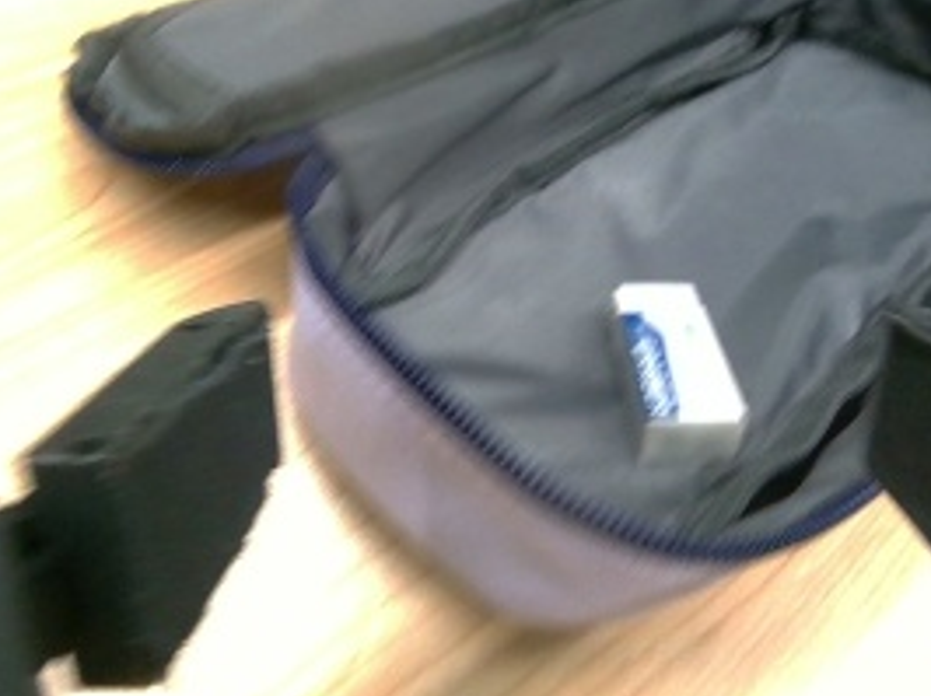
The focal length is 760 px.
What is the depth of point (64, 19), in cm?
23.2
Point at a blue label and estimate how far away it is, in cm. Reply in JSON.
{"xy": [642, 341], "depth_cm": 15.5}
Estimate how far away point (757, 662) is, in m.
0.143
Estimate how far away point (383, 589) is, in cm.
14.4
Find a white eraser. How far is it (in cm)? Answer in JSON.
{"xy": [684, 389], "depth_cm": 14.3}
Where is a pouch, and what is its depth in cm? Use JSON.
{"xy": [607, 85], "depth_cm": 21.4}
